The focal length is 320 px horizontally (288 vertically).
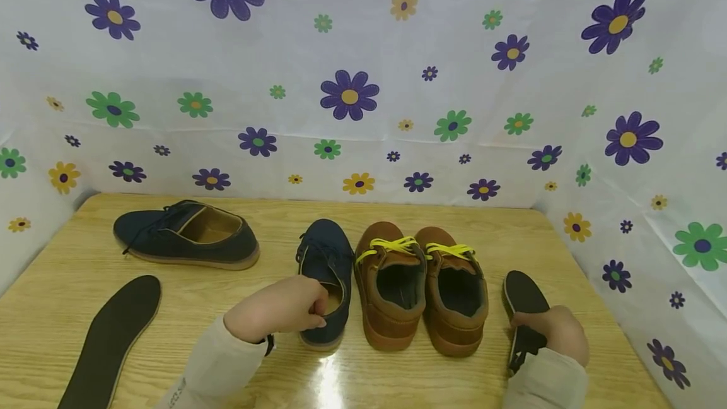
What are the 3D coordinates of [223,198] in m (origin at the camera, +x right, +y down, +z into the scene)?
(-0.305, -0.014, 0.704)

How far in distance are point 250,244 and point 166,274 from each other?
0.142 meters

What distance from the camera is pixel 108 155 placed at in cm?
60.4

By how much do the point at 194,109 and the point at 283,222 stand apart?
0.910ft

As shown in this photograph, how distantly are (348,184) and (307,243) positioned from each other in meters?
0.204

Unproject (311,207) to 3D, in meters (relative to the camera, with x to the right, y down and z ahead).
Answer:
(-0.114, 0.007, 0.702)

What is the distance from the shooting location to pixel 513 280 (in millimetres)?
605

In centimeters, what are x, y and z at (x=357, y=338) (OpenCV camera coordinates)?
(-0.9, 23.2, 50.9)

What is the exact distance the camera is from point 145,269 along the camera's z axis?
1.800 feet

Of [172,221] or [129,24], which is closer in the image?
[129,24]

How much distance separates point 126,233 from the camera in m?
0.548

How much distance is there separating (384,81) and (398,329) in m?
0.427

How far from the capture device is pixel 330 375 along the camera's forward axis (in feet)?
1.504

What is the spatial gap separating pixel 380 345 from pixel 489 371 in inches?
6.68

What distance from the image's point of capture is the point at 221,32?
0.460m

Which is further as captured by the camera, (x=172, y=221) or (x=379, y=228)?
(x=379, y=228)

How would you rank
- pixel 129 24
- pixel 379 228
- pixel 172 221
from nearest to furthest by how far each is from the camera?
pixel 129 24
pixel 172 221
pixel 379 228

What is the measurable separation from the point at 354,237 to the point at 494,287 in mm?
278

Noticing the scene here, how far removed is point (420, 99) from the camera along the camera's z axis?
1.846ft

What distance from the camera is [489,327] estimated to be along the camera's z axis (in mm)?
541

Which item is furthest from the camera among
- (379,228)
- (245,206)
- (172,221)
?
(245,206)

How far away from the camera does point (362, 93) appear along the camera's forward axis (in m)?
0.539
